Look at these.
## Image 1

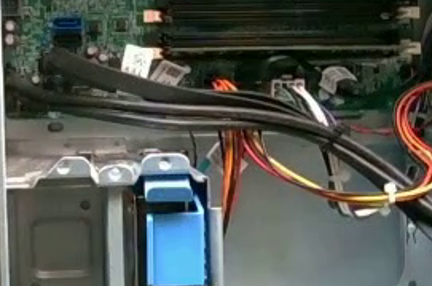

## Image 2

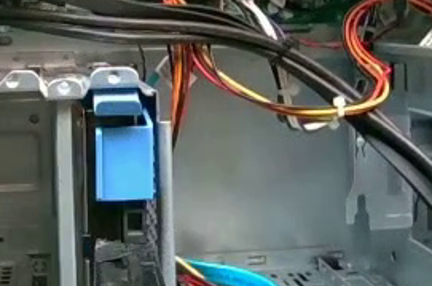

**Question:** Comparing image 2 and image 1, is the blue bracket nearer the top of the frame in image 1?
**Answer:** No.

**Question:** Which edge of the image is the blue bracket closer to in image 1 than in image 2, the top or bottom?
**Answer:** Bottom.

